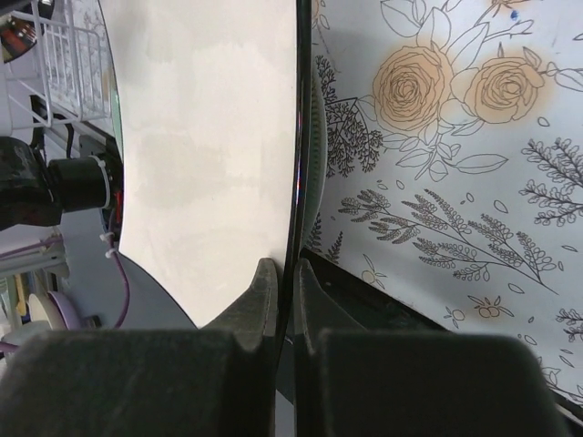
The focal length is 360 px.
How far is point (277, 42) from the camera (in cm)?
13.0
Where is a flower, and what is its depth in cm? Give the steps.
Location: (498, 93)
Edge pixels: (487, 61), (511, 120)
Size in the image = √((511 - 487)² + (120 - 61)²) = 64 px
Physical size ≈ 2.6 cm
Distance = focal length × physical size / size in the image = 360 × 2.6 / 64 = 14.6 cm
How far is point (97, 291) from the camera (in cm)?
59.9
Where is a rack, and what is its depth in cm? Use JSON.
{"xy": [82, 49], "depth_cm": 42.4}
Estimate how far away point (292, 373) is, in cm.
27.3
